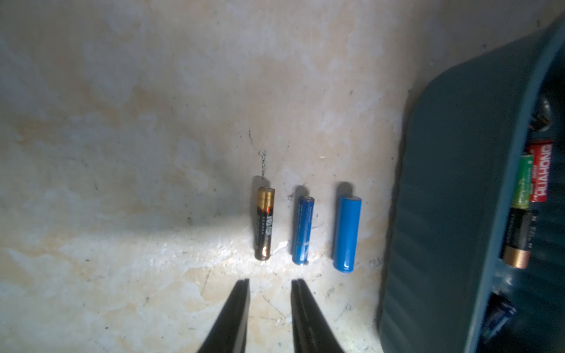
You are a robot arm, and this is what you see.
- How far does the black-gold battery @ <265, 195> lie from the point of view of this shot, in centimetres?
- Roughly 11.8 centimetres
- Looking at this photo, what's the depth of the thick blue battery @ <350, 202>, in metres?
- Roughly 0.127 metres
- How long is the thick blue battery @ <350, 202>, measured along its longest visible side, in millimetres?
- Roughly 49 millimetres
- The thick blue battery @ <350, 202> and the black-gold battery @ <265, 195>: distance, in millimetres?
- Roughly 55 millimetres
